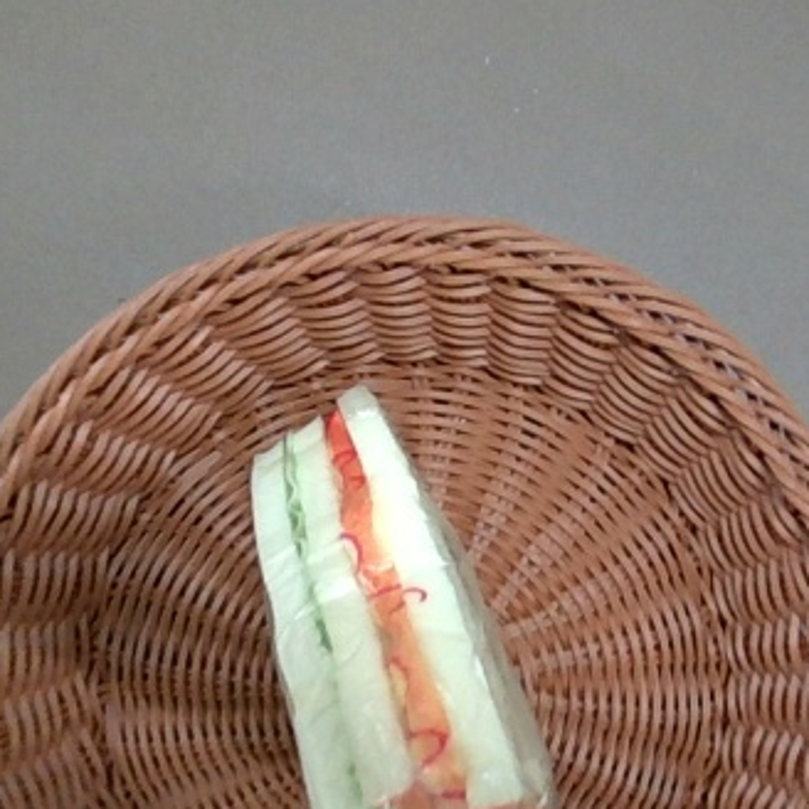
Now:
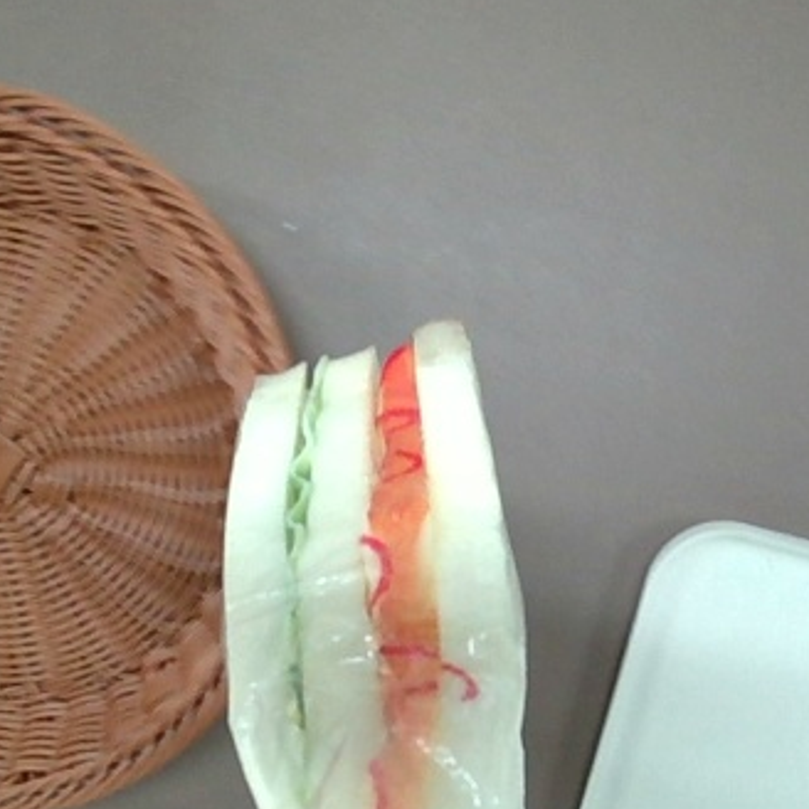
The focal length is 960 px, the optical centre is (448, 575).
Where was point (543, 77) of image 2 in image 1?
out of view
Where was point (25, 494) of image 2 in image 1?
hidden
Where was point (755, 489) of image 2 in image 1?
out of view
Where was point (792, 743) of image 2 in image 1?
out of view
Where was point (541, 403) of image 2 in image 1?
out of view
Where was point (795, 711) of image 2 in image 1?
out of view
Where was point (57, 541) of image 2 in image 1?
hidden
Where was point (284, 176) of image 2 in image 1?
out of view
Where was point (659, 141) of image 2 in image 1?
out of view
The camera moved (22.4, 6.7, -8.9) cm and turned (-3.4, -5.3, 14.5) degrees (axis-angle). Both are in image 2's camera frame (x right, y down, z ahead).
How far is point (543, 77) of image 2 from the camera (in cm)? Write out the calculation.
Match in image 1: out of view, so can't triangulate
Depth ≈ 40.0 cm
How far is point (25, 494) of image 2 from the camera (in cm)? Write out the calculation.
Match in image 1: hidden, so can't triangulate
Depth ≈ 41.8 cm
